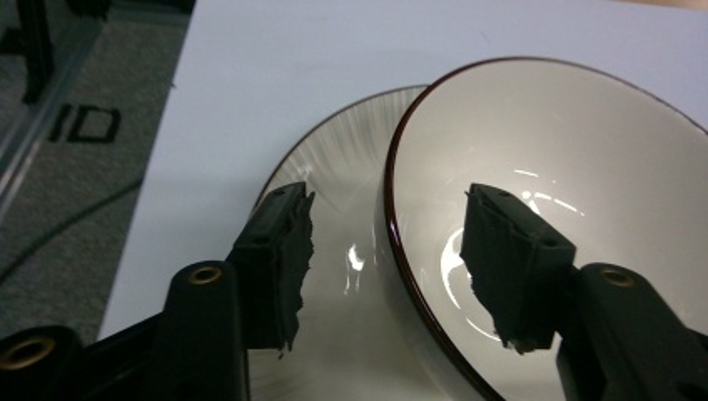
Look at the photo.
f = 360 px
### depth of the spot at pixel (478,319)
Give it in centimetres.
14.3 centimeters

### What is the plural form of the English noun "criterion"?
Criteria

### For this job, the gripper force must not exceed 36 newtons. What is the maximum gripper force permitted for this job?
36 newtons

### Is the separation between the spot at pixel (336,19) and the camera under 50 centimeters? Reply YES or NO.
YES

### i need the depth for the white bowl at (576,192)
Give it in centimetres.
16.2 centimeters

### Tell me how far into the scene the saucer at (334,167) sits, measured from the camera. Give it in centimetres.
15.2 centimeters

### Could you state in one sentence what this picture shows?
The picture shows a black two-fingered gripper positioned over overlapping pale dishes on a white surface.

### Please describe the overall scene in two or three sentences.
Two black gripper fingers with rough-edged pads extend over a pair of glossy, pale dishes, one of which overlaps the other. The dishes rest on a plain white surface. A grey floor with dark markings and a dark cable is visible to the left.

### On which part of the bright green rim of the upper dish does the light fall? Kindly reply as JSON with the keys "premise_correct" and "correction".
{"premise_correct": false, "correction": "The rim of the upper dish is dark brown, not bright green."}

